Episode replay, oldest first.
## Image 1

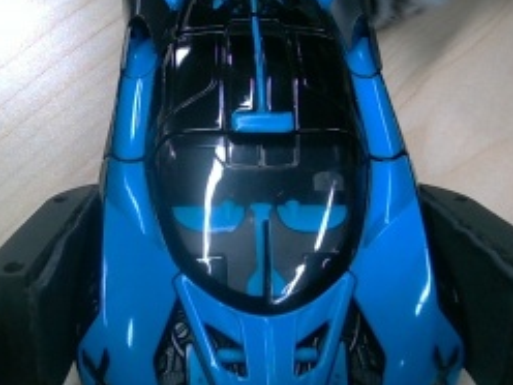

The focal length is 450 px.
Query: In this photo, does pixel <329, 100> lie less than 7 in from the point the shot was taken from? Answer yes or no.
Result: Yes
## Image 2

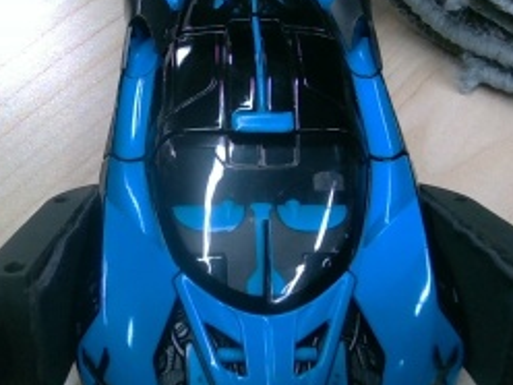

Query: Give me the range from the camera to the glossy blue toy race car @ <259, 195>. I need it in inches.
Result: Approximately 3.0 in
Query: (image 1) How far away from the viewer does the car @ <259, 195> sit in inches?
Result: Approximately 3.0 in
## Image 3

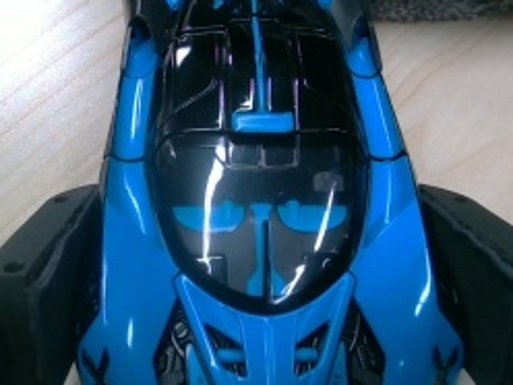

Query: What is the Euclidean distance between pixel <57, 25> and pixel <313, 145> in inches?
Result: Approximately 4.3 in
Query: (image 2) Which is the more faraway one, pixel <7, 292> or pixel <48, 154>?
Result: Pixel <48, 154>
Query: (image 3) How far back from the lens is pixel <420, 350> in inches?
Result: Approximately 2.8 in
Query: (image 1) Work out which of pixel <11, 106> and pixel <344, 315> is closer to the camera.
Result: Pixel <344, 315>
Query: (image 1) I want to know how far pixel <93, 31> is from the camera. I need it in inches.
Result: Approximately 5.6 in
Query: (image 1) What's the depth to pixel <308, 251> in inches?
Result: Approximately 2.9 in
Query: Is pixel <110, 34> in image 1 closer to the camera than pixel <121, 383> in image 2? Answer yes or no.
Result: No
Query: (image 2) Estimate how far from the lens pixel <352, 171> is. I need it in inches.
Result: Approximately 3.1 in
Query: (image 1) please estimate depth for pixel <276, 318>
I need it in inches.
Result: Approximately 2.7 in
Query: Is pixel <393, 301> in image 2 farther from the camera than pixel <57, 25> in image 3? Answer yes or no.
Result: No
